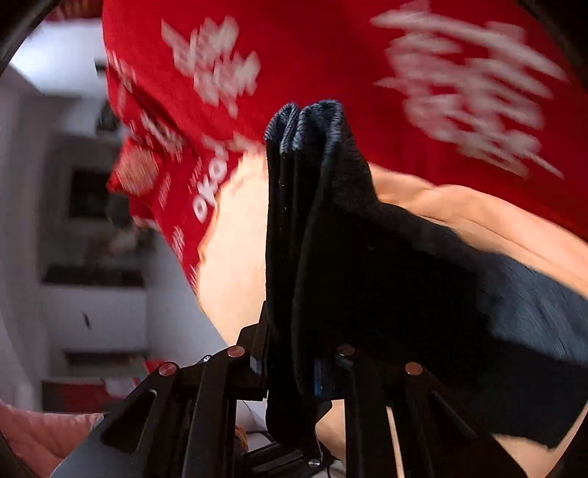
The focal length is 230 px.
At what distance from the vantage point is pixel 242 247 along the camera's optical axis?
458 millimetres

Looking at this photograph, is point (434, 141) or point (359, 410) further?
point (434, 141)

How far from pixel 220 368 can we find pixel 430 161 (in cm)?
27.2

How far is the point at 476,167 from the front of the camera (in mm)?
163

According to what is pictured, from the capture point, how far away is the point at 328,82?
0.619 feet

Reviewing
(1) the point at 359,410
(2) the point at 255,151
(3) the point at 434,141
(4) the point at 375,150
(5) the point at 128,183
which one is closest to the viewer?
(1) the point at 359,410

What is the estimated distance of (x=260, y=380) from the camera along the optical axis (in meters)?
0.063

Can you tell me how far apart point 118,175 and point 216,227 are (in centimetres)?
107.1

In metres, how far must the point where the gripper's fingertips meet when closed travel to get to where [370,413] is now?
0.089

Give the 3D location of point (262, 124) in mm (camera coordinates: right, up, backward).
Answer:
(-47, 216, -349)

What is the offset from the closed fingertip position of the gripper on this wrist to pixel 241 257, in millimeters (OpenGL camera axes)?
(-99, 21, -329)

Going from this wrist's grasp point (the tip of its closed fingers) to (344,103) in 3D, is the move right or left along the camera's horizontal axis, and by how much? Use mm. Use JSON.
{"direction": "right", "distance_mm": 60}

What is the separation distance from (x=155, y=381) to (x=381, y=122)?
0.276 metres

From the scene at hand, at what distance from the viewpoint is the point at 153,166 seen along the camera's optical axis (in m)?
1.140

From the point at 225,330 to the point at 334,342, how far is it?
1.536ft

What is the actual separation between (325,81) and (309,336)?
23.8cm

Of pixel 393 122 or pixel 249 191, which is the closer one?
pixel 393 122

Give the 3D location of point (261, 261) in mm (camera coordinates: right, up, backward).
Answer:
(-51, -22, -411)

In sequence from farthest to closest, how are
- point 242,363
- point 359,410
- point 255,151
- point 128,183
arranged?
point 128,183 → point 255,151 → point 242,363 → point 359,410

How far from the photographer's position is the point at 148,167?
1129 millimetres

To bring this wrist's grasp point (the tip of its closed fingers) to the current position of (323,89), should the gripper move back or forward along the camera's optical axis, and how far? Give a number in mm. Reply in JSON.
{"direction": "forward", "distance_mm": 73}

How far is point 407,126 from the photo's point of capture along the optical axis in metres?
0.190

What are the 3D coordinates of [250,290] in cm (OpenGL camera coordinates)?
(-7.4, -7.8, -42.7)

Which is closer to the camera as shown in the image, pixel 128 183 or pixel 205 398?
pixel 205 398

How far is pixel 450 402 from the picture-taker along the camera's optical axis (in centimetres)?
4.0

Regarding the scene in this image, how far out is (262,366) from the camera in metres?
0.068

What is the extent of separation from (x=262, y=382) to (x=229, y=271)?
0.441m
